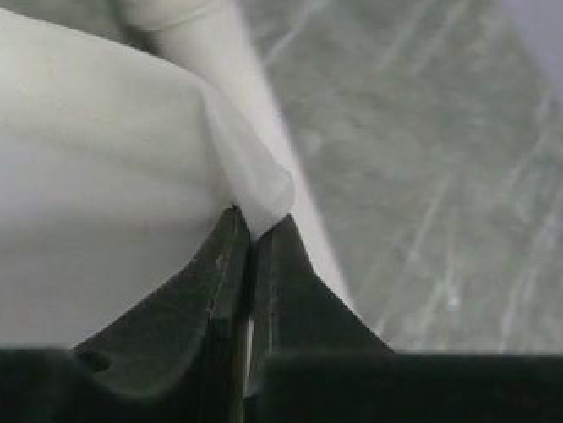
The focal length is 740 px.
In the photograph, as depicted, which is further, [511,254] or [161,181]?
[511,254]

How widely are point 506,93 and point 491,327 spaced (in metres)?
0.116

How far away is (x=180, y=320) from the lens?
9.0 cm

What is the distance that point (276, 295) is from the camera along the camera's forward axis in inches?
3.82

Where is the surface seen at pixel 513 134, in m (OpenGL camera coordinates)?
(0.119, 0.040, -0.375)

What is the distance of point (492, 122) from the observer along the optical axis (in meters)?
0.357

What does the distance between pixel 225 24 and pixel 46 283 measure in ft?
0.256

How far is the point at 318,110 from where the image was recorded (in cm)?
26.0

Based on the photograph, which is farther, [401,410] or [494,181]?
[494,181]

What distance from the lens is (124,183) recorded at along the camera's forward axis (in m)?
0.181

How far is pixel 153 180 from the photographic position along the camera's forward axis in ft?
0.601

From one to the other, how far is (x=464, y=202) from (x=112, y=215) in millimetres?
202

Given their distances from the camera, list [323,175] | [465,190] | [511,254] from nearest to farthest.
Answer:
[323,175], [465,190], [511,254]

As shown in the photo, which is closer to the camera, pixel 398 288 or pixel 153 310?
pixel 153 310

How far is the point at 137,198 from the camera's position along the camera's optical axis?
0.602 ft

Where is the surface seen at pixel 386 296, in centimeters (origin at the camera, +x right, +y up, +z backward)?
(4.2, -3.3, -29.8)

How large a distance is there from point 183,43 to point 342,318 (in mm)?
116

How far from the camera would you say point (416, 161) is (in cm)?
30.8

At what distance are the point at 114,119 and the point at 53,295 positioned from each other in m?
0.045

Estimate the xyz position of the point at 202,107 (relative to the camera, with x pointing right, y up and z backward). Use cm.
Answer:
(-1.9, 2.6, -17.7)

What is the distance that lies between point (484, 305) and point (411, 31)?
0.461 ft

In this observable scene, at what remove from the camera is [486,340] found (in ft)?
1.192

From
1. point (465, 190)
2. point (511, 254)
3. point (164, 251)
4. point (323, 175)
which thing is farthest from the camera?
point (511, 254)
